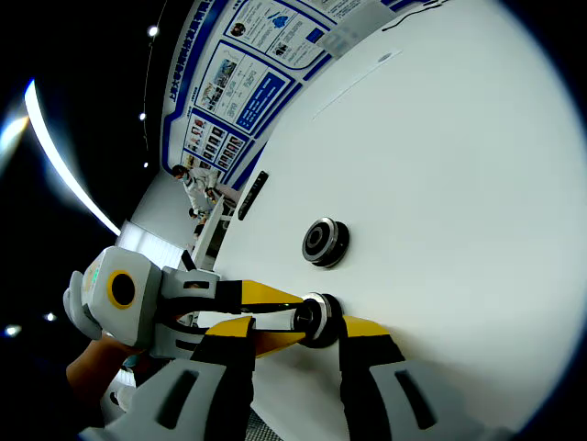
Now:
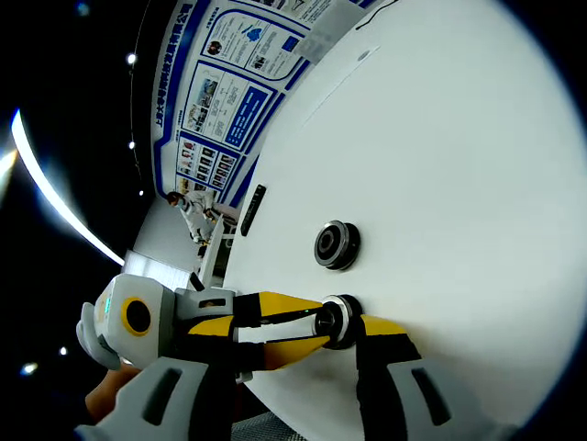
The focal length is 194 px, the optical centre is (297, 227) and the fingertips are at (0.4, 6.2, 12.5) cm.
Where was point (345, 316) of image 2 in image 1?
[323, 315]
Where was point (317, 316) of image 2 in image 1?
[297, 311]
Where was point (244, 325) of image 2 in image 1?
[225, 311]
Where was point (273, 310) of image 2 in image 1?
[254, 300]
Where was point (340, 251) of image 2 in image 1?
[327, 249]
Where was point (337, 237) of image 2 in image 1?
[326, 235]
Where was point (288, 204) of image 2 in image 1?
[286, 195]
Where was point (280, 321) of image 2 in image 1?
[259, 311]
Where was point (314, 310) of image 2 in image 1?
[294, 305]
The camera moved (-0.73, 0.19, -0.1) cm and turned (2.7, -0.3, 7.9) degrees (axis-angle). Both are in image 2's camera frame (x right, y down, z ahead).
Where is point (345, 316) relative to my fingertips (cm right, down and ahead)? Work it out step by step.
Match in image 1: (323, 315)
Lens distortion: too large to triangulate
Depth ≈ 12.1 cm
Right of the camera ≈ 3.3 cm
Down from the camera ≈ 6.1 cm
From the fingertips = (right, down, depth) − fingertips = (3.3, 6.1, 12.1) − (0.4, 6.2, 12.5) = (2.9, -0.1, -0.4) cm
Between the fingers? maybe
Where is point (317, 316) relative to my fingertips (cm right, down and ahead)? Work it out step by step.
Match in image 1: (297, 311)
Lens distortion: small
Corrected for the turn = (297, 311) rotated by (-2.7, 0.3, -7.9) degrees = (310, 321)
Shift in x = 310 − 317 = -7 px, too small to triangulate
Depth ≈ 14.0 cm
Right of the camera ≈ 1.6 cm
Down from the camera ≈ 7.0 cm
From the fingertips = (right, down, depth) − fingertips = (1.6, 7.0, 14.0) − (0.4, 6.2, 12.5) = (1.2, 0.8, 1.5) cm
Between the fingers? maybe
